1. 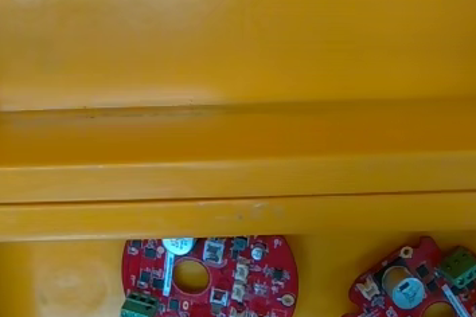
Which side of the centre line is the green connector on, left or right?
right
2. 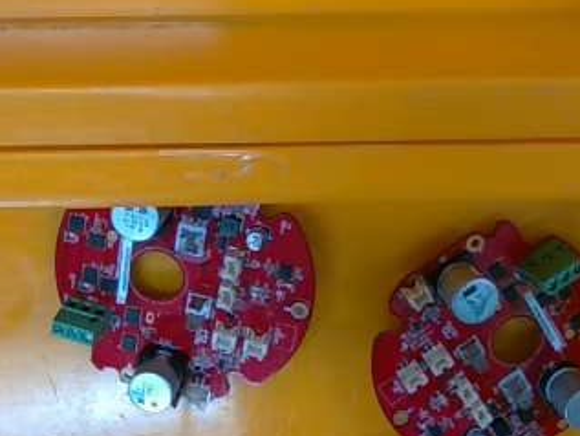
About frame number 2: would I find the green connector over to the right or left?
right
